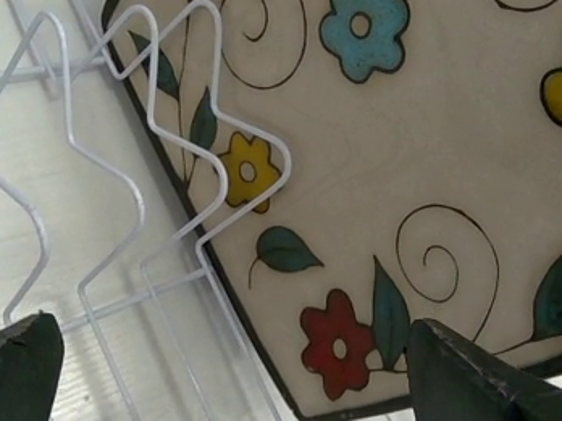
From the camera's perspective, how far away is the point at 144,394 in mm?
262

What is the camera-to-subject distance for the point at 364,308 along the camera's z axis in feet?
0.78

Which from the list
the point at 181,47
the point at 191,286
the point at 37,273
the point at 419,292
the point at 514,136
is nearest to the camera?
the point at 514,136

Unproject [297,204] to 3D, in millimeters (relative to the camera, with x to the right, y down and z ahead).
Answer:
(6, -2, 249)

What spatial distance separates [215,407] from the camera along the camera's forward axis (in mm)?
278

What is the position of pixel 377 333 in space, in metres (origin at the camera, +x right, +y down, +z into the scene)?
(0.036, 0.046, 0.235)

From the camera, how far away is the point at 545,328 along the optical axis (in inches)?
7.38

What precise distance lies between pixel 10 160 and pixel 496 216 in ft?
0.63

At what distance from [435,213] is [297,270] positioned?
0.07 metres

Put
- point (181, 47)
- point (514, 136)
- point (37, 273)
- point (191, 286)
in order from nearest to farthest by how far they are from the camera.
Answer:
point (514, 136) < point (37, 273) < point (181, 47) < point (191, 286)

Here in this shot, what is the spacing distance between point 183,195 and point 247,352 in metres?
0.08

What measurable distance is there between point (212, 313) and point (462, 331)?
125mm

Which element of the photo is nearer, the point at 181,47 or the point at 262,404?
the point at 181,47

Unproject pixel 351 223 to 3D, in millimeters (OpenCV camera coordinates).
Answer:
(25, 5, 234)

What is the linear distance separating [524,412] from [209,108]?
0.669 ft

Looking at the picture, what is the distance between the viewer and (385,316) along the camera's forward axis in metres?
0.23

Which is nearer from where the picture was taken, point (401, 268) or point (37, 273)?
point (401, 268)

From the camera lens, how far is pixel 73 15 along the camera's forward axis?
0.994 ft

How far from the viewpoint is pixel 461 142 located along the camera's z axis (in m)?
0.20

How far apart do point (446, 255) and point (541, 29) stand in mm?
73

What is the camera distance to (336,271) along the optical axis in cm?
24.4

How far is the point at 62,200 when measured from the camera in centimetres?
27.0

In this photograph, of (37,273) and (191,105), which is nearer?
(37,273)
